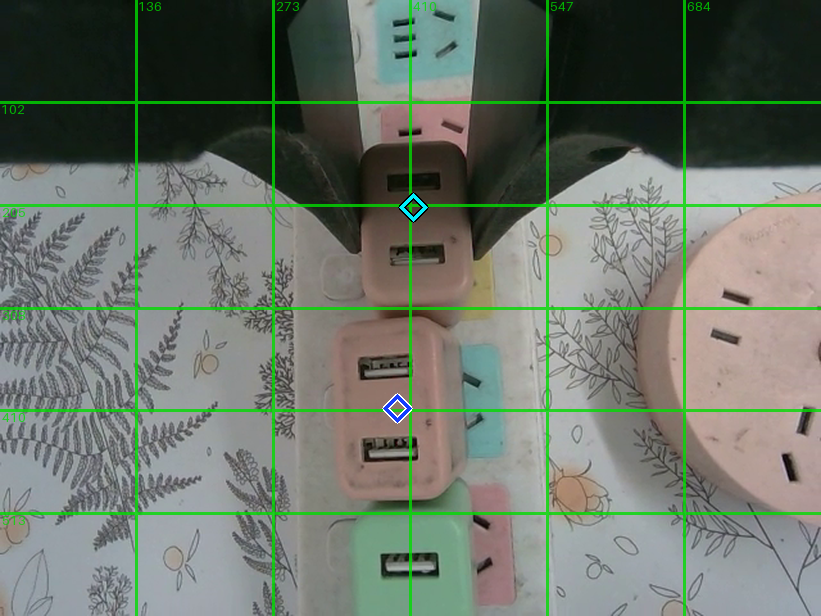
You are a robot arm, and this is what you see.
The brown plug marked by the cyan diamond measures 2.5 cm across.
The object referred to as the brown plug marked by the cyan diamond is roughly 4.1 cm long.
